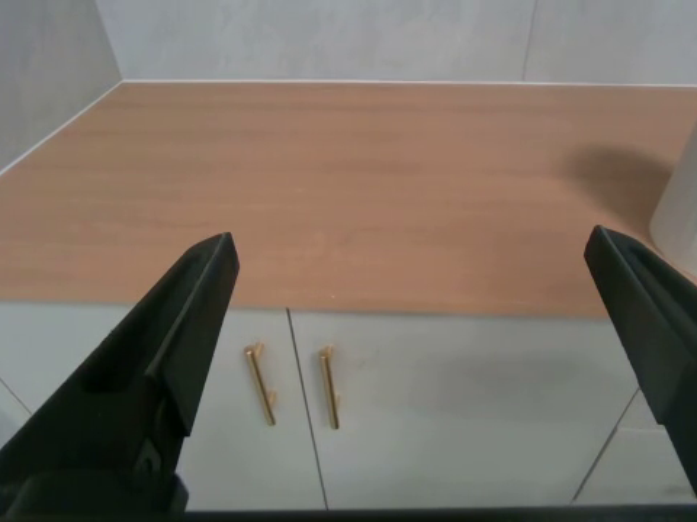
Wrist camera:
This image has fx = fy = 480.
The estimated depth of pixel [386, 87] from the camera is 0.914 meters.
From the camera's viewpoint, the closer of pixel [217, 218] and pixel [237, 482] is pixel [217, 218].
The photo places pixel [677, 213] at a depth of 0.454 meters.
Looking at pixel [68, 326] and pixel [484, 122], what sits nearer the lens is pixel [68, 326].
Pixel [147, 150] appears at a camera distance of 0.730 meters.
